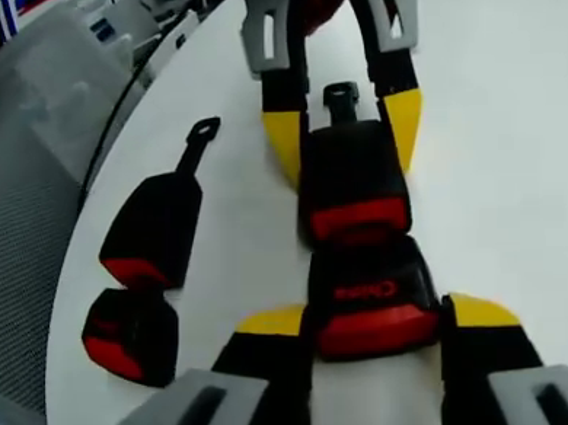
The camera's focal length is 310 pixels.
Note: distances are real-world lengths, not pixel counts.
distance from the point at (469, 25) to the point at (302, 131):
30.1 cm
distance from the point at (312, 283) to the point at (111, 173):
23.6 cm
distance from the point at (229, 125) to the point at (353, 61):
13.5 cm
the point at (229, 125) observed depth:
25.0 cm
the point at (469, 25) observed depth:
27.4 cm
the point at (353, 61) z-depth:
26.8 cm
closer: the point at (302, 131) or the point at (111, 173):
the point at (302, 131)
